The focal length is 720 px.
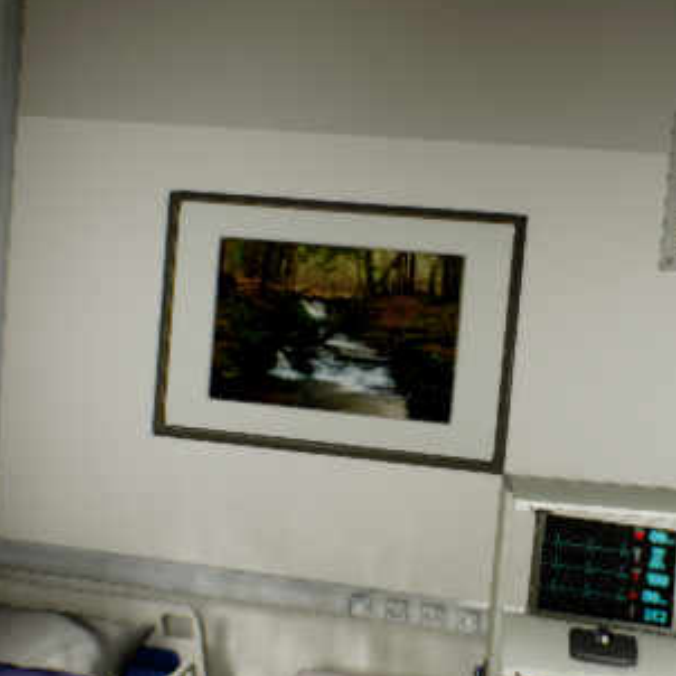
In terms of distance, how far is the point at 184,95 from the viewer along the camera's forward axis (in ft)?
9.16

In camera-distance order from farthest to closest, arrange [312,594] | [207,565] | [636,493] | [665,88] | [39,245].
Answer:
[39,245], [207,565], [312,594], [665,88], [636,493]

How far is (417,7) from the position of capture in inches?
99.4

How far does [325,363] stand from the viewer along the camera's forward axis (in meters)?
2.61

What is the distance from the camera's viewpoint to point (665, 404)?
2244 mm

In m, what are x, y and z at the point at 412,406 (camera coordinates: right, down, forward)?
(0.28, 0.24, 2.51)

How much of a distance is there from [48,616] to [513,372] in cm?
183

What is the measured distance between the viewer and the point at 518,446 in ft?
7.87

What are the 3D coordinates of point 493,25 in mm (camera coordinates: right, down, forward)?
(546, -1067, 2442)

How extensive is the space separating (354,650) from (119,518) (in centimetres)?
101

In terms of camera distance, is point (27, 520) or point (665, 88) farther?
point (27, 520)

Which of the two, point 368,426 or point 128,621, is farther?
point 128,621

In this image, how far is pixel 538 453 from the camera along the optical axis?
93.6 inches

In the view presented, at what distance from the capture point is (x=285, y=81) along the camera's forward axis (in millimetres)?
2673

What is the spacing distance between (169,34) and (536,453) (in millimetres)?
2005

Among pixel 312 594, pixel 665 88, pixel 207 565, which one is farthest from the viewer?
pixel 207 565

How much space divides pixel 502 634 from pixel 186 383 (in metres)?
1.45

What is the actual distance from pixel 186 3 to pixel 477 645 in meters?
2.53

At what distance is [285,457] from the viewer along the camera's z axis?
2664 mm

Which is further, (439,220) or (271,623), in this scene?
(271,623)

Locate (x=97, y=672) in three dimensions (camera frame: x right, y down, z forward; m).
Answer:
(-0.77, 1.11, 2.52)

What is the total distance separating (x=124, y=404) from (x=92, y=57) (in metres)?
1.28

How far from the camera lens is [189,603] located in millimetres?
2778
